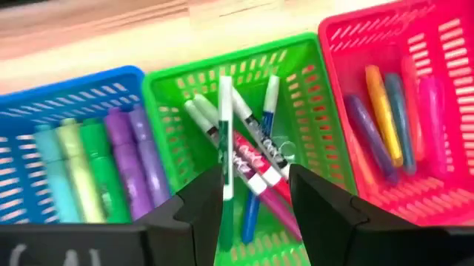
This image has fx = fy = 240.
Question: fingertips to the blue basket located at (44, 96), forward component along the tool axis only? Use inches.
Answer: Approximately 1.6 inches.

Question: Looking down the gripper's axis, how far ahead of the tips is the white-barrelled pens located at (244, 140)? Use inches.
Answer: About 2.8 inches along the axis.

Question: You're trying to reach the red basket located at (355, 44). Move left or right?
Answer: Pretty sure it's right.

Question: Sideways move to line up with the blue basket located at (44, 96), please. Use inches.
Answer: 4.8 inches left to line up with the blue basket located at (44, 96).

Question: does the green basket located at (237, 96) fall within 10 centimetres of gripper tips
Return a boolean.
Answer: True

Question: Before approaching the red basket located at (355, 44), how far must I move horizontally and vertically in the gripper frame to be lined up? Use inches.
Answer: To line the gripper up with the red basket located at (355, 44) in its own frame, it should move 3.3 inches right and 2.3 inches up.

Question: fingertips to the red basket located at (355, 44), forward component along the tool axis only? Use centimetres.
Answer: The red basket located at (355, 44): 10.8 centimetres.

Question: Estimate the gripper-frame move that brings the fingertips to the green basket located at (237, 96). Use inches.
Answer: In the gripper frame, the offset from the fingertips to the green basket located at (237, 96) is 0.4 inches left, 0.9 inches up and 2.9 inches forward.

